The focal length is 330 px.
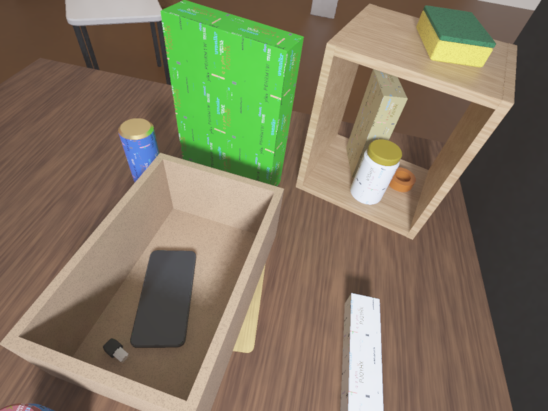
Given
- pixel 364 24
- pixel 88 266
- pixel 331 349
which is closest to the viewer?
pixel 88 266

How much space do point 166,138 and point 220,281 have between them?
0.37m

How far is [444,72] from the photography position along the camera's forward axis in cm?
41.8

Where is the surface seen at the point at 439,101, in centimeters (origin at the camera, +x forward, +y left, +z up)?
(226.4, -114.3, 72.2)

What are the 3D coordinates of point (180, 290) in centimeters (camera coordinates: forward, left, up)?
(47.9, 13.7, -12.5)

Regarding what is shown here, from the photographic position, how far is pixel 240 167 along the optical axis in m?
0.60

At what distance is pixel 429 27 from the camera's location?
45.5cm

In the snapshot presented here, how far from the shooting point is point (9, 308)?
1.478 ft

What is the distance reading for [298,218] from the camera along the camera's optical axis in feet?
1.98

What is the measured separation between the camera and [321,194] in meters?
0.64

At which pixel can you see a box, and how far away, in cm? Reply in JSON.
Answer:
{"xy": [375, 115], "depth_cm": 55.9}

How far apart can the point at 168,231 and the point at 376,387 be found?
38.2 cm

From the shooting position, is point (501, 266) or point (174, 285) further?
point (501, 266)

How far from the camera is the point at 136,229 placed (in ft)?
1.58

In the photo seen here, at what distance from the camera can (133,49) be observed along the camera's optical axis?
2.30 meters

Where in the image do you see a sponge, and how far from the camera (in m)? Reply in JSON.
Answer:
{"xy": [454, 36], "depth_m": 0.415}

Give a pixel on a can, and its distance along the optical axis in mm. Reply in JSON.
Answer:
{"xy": [138, 144], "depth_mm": 513}

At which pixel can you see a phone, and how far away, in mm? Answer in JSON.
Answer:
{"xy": [164, 300], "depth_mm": 468}

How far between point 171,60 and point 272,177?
24.7 cm

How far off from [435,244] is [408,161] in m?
0.23
